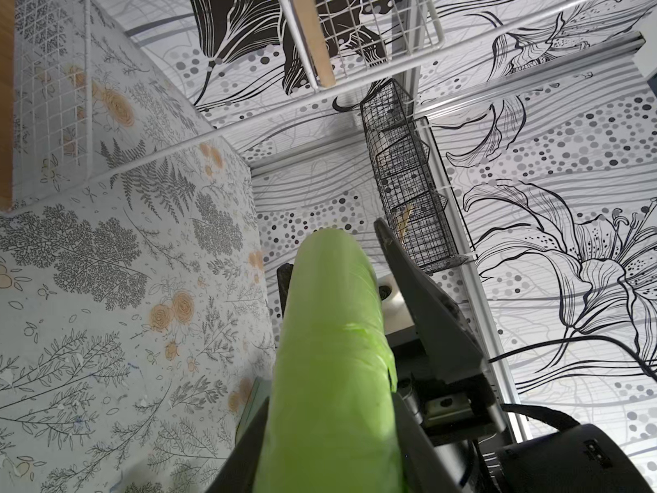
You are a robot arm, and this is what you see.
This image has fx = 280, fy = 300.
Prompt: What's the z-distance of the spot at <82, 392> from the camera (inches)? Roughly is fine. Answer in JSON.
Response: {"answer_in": 9}

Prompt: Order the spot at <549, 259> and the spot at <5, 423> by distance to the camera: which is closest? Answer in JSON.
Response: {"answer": "spot at <5, 423>"}

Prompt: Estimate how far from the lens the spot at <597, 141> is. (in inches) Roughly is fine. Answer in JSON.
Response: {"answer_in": 24}

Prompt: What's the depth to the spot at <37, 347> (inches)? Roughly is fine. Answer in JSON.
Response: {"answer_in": 8}

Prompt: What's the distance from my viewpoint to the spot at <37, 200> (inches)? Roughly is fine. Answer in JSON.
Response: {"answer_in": 9}

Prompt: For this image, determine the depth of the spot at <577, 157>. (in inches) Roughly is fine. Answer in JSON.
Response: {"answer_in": 24}

